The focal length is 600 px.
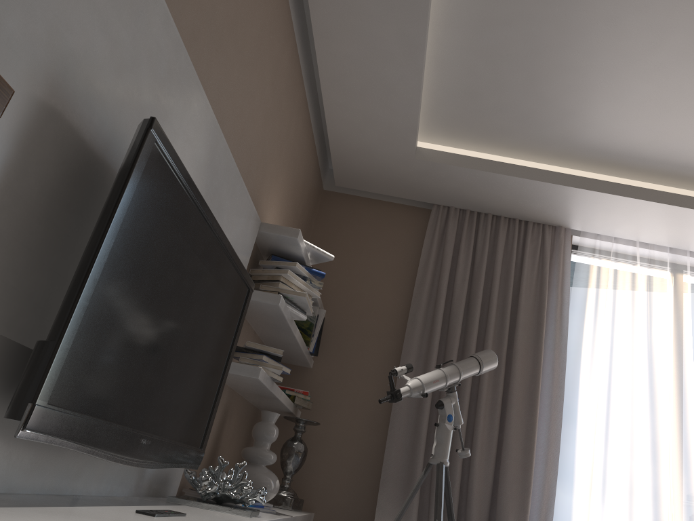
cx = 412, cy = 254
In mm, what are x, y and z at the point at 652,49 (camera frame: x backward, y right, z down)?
(-2822, 1139, -968)

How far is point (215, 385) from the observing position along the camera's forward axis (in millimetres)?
2086

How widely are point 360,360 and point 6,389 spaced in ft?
9.00

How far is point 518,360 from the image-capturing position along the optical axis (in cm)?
374

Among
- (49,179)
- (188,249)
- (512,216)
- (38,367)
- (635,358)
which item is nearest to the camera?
(38,367)

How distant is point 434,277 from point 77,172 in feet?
9.53

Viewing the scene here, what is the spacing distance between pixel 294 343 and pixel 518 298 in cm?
153

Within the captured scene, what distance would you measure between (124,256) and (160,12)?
67 centimetres

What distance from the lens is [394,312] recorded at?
158 inches

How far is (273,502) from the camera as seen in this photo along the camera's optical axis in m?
3.22

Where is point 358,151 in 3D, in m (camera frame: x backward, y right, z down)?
(-3.78, -0.34, -0.65)

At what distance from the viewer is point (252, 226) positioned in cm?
263

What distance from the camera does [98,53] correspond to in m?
1.30

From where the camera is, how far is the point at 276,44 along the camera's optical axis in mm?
2653

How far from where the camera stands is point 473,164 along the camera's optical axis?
12.3 ft

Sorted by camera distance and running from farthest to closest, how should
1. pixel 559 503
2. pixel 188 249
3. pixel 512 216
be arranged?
pixel 512 216, pixel 559 503, pixel 188 249

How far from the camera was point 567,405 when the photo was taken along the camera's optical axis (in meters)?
3.77

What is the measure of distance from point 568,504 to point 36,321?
3.16 m

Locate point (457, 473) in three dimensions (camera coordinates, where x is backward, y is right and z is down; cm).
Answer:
(-344, 26, 126)

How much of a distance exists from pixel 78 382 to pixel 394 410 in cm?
261

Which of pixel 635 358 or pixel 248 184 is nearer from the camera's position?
pixel 248 184

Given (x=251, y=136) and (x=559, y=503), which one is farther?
(x=559, y=503)

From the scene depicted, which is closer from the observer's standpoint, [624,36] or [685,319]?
[624,36]
